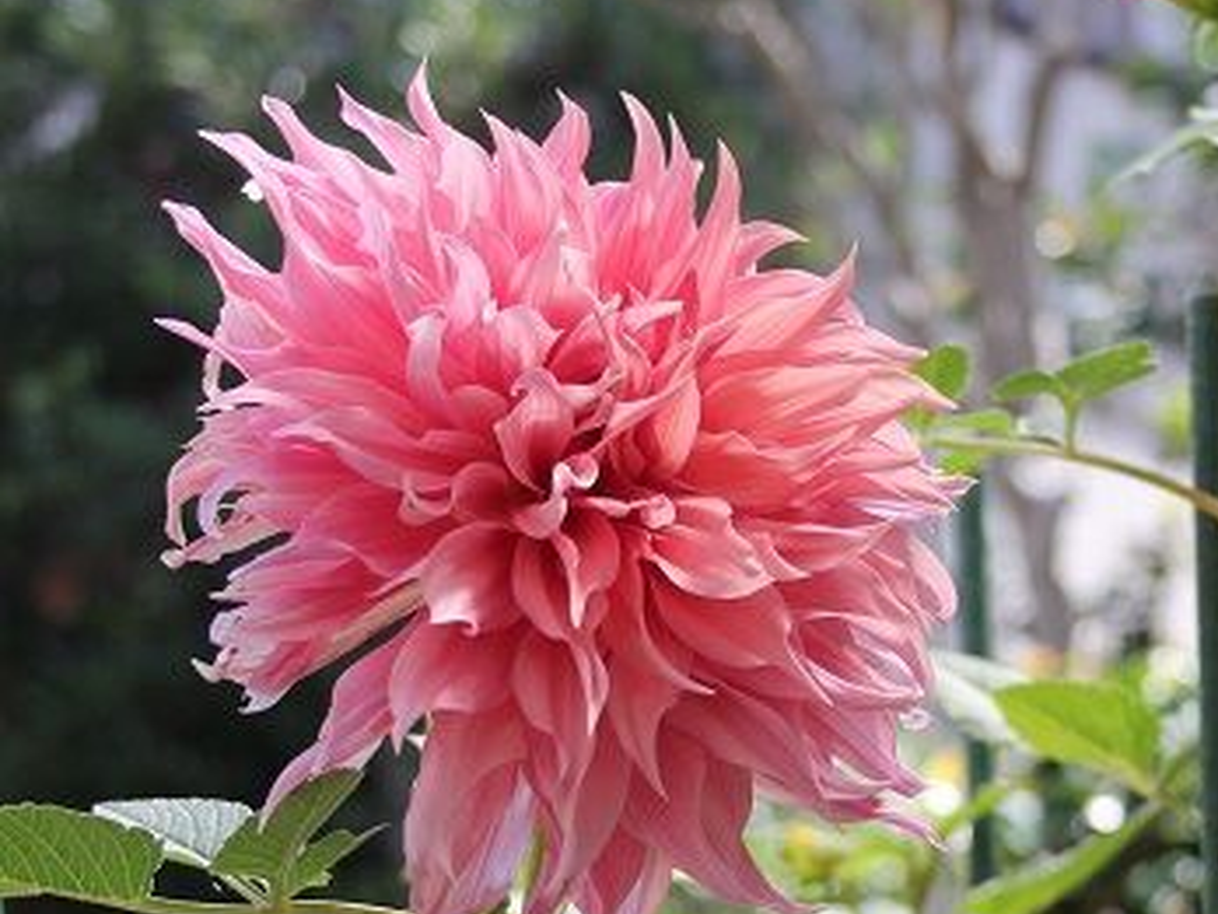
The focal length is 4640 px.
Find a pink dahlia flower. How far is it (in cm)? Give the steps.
Position in the image: (561, 513)
Edge pixels: (281, 106), (785, 905)
Span in pixels = sqrt((785 - 281)^2 + (905 - 106)^2) = 945 px
Physical span: about 19.8 cm
Distance = focal length * physical span / span in pixels = 4640 * 19.8 / 945 = 97.2 cm
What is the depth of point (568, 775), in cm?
94.0
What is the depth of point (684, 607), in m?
0.966
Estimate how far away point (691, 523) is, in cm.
96.4
